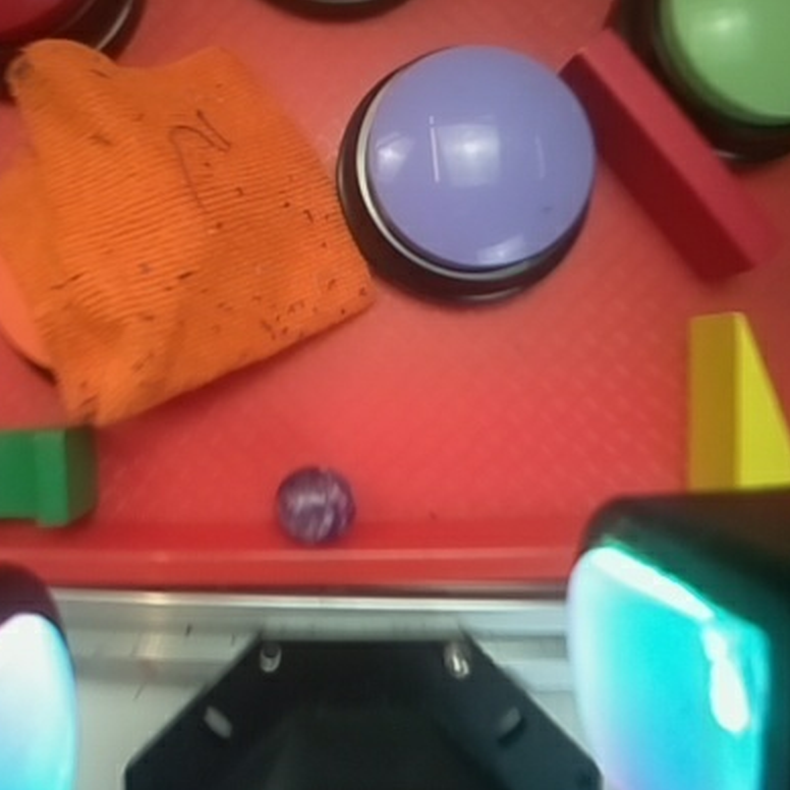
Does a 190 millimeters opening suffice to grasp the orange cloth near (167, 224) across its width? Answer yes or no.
yes
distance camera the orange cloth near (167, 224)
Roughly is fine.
That's 19 centimeters.
